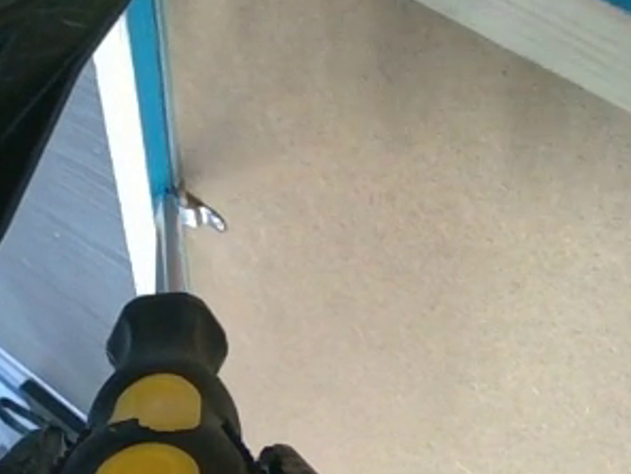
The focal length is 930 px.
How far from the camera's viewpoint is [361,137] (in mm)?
203

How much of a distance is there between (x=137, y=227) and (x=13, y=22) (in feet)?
0.420

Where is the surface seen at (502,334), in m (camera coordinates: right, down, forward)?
(0.040, 0.022, 0.210)

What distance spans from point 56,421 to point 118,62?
430 millimetres

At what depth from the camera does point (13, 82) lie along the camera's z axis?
0.597 feet

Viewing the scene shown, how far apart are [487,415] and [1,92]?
0.139 m

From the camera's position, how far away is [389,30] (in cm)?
17.8

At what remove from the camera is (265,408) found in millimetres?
340

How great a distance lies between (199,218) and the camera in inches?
10.96

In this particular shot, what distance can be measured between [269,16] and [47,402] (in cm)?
48.2

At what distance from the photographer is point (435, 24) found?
0.169 m

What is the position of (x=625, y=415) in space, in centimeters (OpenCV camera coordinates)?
(6.3, 3.7, 19.9)

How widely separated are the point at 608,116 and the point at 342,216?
81 mm

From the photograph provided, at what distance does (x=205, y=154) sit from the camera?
0.827ft

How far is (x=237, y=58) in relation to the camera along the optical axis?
0.704 ft

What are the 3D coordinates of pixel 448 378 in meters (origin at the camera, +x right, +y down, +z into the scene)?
(0.032, 0.036, 0.237)

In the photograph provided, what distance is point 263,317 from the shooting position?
0.290 meters
